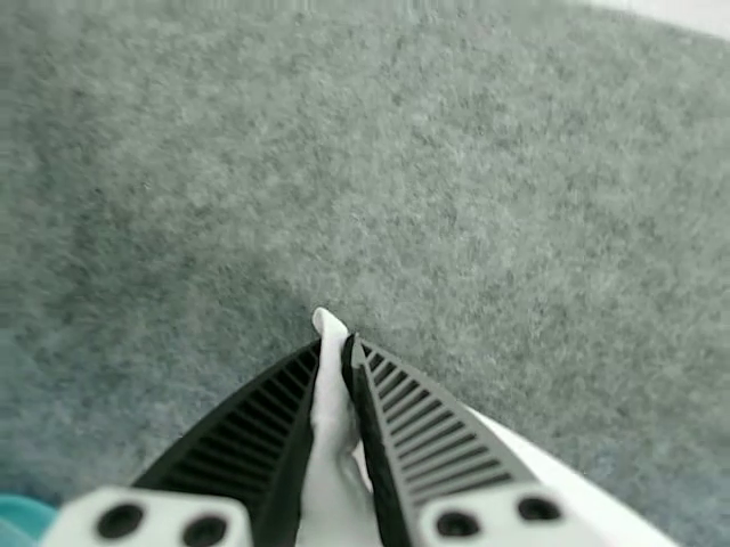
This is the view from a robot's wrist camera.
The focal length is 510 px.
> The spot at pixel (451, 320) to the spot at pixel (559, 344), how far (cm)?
3.6 cm
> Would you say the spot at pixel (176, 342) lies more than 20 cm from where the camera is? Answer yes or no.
No
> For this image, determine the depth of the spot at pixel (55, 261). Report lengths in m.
0.153 m
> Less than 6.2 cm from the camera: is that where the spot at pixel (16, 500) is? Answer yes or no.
No
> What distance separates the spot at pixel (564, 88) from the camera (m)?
0.191 m
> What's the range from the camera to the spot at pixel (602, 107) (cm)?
19.1 cm
